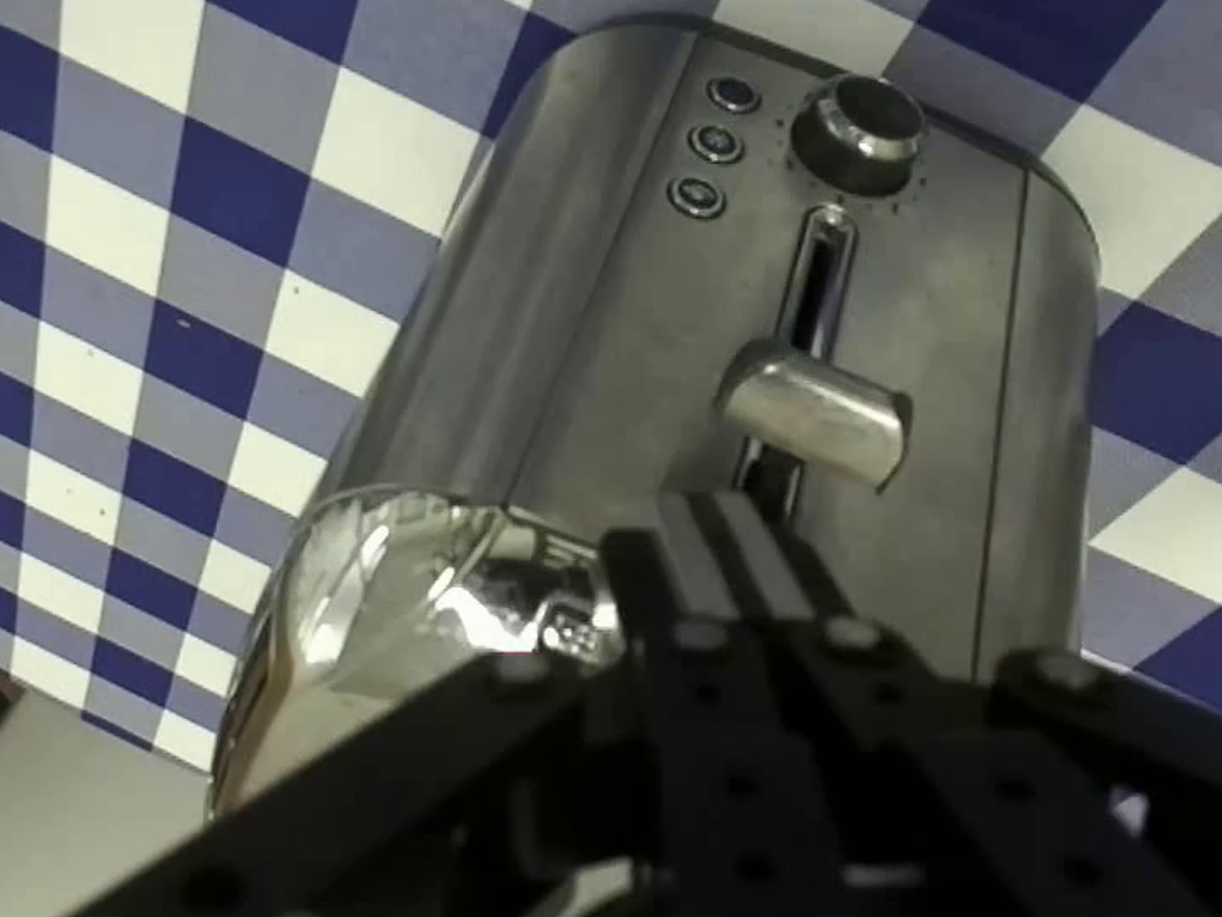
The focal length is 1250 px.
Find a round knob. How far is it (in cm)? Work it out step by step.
Location: (861, 127)
Edge pixels: (808, 107), (916, 162)
Span in pixels = √((916 − 808)² + (162 − 107)²) = 121 px
Physical span ≈ 2.6 cm
Distance from the camera = focal length × physical span ÷ span in pixels = 1250 × 2.6 ÷ 121 = 26.9 cm
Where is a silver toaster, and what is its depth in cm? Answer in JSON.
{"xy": [762, 297], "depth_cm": 24.5}
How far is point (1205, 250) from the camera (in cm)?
31.4
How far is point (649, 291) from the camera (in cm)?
24.2
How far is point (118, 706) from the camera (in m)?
0.694
